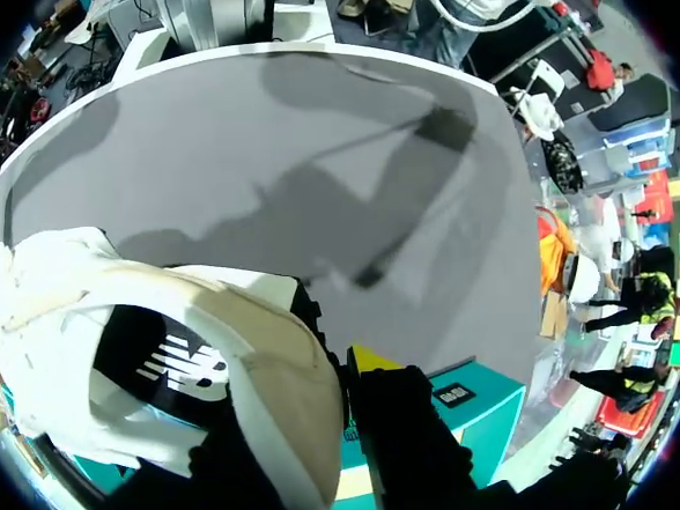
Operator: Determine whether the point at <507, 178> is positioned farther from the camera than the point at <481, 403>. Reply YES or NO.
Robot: YES
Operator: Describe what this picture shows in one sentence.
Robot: A wide-angle view looks over a grey tabletop with shadows on it, with a white bag-like item and a teal box near the black gripper, and people and equipment in the busy space beyond.
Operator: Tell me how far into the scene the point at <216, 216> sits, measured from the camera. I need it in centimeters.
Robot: 30.2 cm
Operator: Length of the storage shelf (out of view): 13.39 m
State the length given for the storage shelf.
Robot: 13.39 m
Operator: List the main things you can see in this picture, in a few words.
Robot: grey table, white bag, teal box, black gripper, people, chair
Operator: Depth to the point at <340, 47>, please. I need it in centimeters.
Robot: 35.7 cm
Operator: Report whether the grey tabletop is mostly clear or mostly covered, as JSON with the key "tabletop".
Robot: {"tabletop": "mostly clear"}
